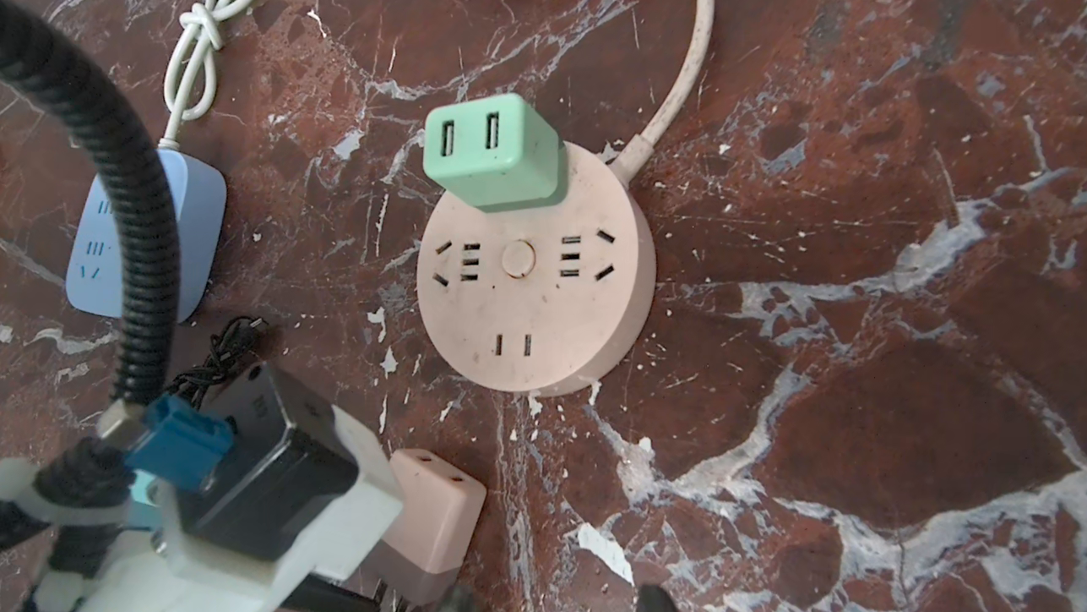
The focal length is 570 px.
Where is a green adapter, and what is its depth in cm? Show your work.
Position in the image: (493, 150)
Opposite edges: (423, 161), (560, 145)
Size in the image = √((560 - 423)² + (161 - 145)²) = 138 px
Real size ≈ 5.1 cm
Depth = focal length × real size / size in the image = 570 × 5.1 / 138 = 21.1 cm
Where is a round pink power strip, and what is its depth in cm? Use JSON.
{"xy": [537, 292], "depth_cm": 22.8}
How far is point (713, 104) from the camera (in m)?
0.246
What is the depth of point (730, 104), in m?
0.243
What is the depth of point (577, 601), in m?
0.226
